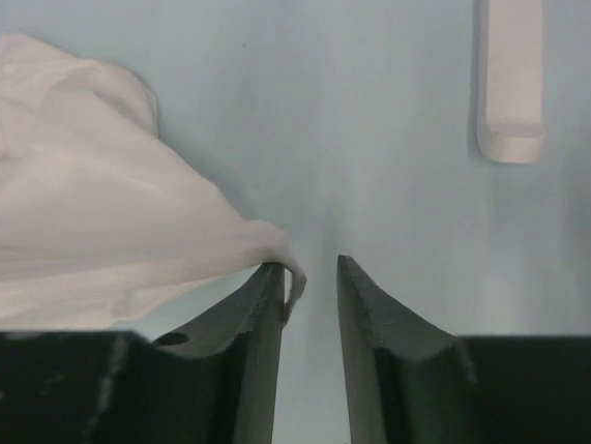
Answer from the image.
Estimate the distance that separates the point at (50, 13) and the point at (402, 35). I need it in centimeters. Spell it out.
twenty-five centimetres
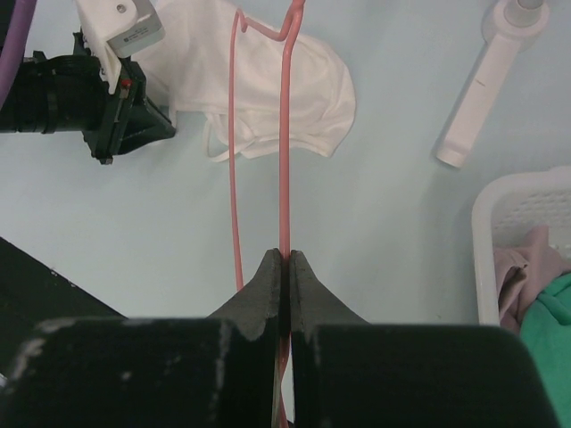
Estimate the distance that separates the point at (161, 56) and the point at (37, 35). I need it in centimeters. Spell it out.
eighteen centimetres
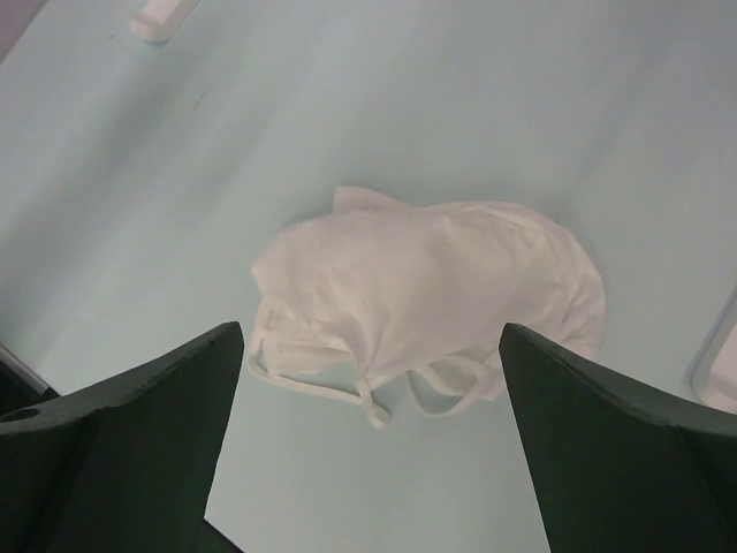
Estimate the distance that separates the point at (697, 304) and the point at (527, 446). I need it in centimeters. Spell it out.
thirty-two centimetres
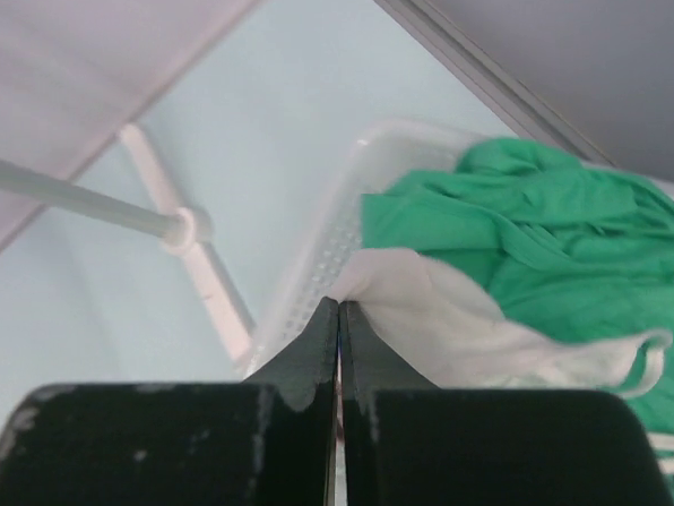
Estimate the distance that separates the point at (456, 233) and the point at (266, 46). I need it in centimeters. Spell it out.
forty centimetres
